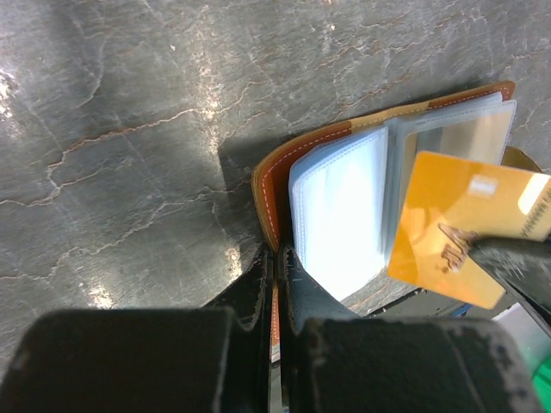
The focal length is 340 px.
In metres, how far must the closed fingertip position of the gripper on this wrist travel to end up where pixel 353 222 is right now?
0.039

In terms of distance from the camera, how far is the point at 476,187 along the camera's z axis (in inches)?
5.28

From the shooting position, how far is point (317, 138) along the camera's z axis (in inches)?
5.39

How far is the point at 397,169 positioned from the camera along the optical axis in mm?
158

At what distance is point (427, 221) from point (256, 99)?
0.094m

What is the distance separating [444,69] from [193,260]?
0.146 meters

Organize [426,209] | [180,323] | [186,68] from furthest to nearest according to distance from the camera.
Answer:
[426,209]
[186,68]
[180,323]

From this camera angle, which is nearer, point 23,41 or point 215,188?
point 23,41

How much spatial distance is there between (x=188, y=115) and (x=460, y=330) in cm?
10.2

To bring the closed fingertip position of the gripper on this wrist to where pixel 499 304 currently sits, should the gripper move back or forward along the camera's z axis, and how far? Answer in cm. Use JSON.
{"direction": "forward", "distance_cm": 20.6}

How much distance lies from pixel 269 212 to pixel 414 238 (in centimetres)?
7.7

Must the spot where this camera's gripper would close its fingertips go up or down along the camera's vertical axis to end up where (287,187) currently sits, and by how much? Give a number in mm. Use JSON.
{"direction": "up", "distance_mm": 28}

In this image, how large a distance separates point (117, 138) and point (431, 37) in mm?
135

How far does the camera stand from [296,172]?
124mm

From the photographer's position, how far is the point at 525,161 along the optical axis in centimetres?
19.3

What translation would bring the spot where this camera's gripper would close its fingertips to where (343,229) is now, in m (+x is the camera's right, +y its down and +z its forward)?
(0.031, -0.010, 0.006)

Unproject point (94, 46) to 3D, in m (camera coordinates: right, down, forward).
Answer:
(-0.051, -0.044, 0.091)

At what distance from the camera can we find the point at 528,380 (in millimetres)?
30

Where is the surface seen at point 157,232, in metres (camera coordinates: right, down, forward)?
(-0.046, 0.010, 0.127)

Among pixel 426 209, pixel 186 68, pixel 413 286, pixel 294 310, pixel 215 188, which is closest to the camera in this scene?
pixel 294 310

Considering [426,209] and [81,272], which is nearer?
[81,272]

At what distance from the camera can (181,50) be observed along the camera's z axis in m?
0.102

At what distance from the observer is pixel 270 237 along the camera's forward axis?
0.442ft

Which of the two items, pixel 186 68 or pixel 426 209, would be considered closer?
pixel 186 68

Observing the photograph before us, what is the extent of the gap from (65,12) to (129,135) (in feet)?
0.114

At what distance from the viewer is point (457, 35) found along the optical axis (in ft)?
0.503

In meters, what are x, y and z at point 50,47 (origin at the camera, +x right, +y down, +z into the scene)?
(-0.060, -0.042, 0.087)
